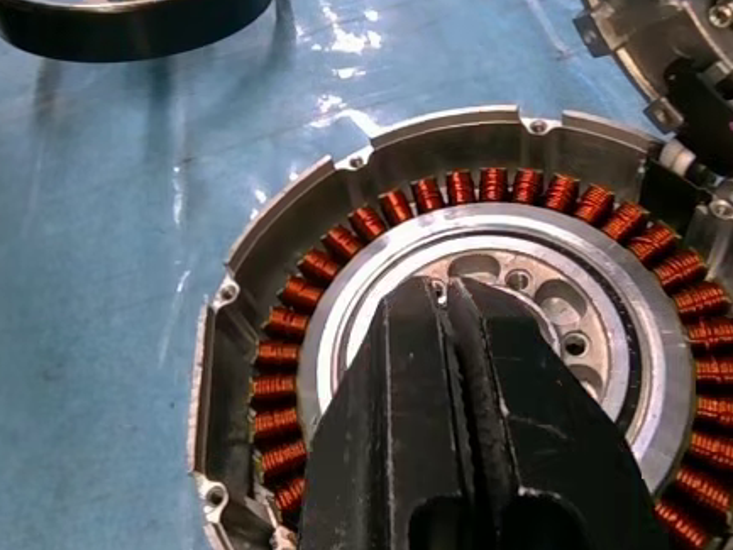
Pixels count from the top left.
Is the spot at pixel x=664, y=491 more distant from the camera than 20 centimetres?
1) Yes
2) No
2)
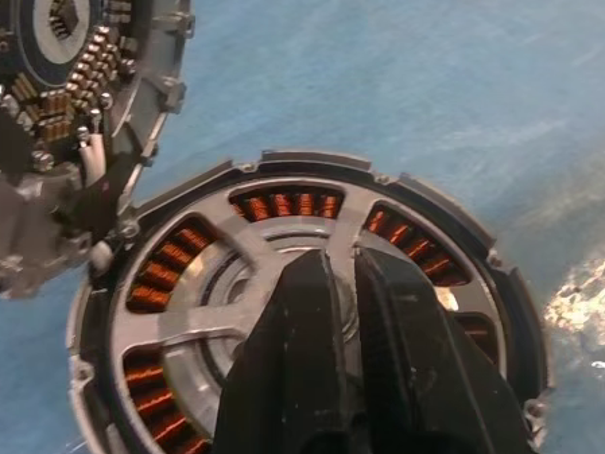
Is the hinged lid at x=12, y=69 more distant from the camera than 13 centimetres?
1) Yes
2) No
2)
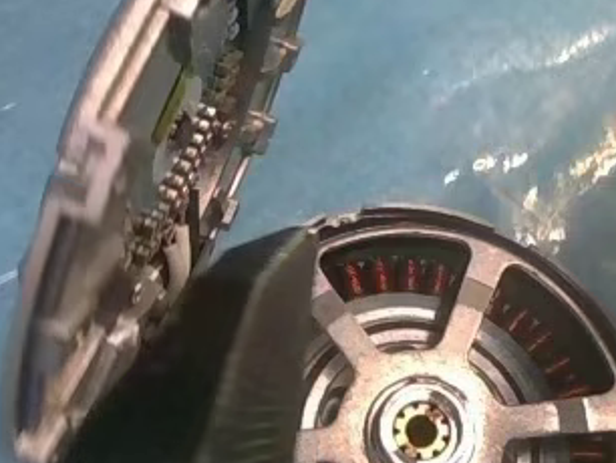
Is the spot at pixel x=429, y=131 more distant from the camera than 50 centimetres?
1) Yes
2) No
2)
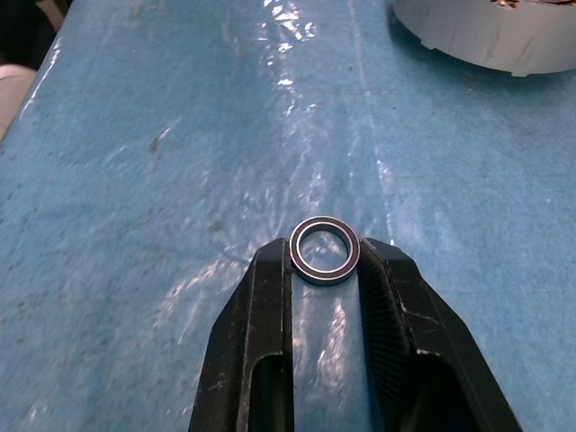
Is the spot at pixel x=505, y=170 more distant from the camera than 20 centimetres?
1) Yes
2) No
2)
